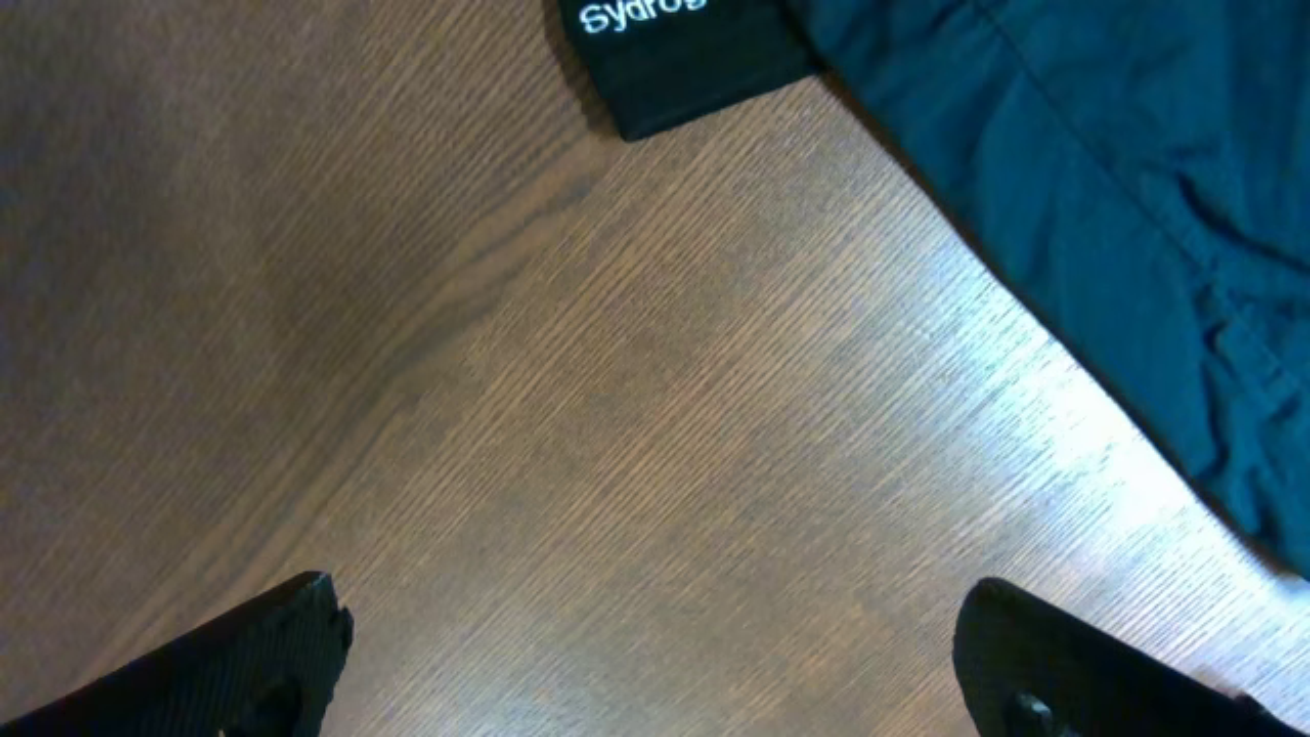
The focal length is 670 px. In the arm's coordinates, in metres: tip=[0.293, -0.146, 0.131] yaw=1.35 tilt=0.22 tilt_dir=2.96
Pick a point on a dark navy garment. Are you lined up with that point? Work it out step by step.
Dark navy garment: at (1094, 119)
Spot straight below the gripper: (655, 381)
Offset right in the image: about 0.141 m
Offset up in the image: about 0.087 m
Image right, in the arm's axes = (cos(yaw), sin(yaw)) = (cos(1.35), sin(1.35)) = (0.219, 0.976)
Image up, in the arm's axes = (-sin(yaw), cos(yaw)) = (-0.976, 0.219)
Move = offset right * image right + offset up * image up = 0.141 * (0.219, 0.976) + 0.087 * (-0.976, 0.219) = (-0.054, 0.157) m
Goal = tip + move = (0.293, -0.146) + (-0.054, 0.157) = (0.239, 0.011) m
Length of the move = sqrt((-0.054)^2 + 0.157^2) = 0.166 m
Lined up (within 0.02 m)? 0.166 >= 0.02, so no
